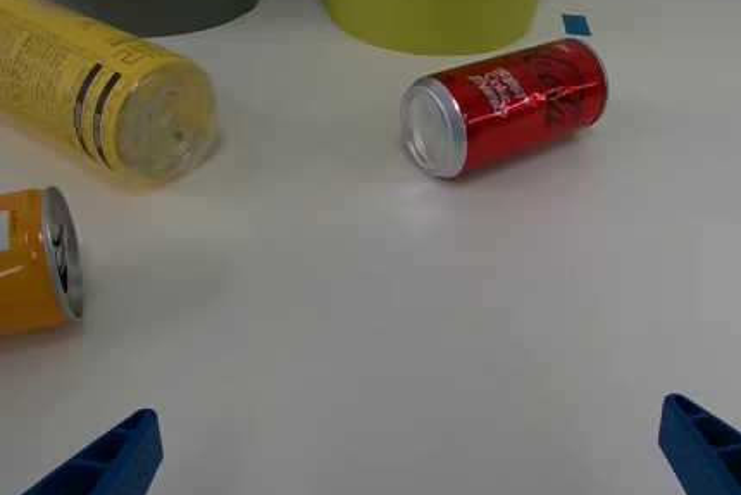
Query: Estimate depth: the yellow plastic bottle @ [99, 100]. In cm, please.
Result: The depth is 29.6 centimeters.
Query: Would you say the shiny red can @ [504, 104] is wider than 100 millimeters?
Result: No
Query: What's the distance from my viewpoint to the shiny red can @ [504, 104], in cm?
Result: 33.2 centimeters.
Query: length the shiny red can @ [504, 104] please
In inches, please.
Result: 4.5 inches, roughly.
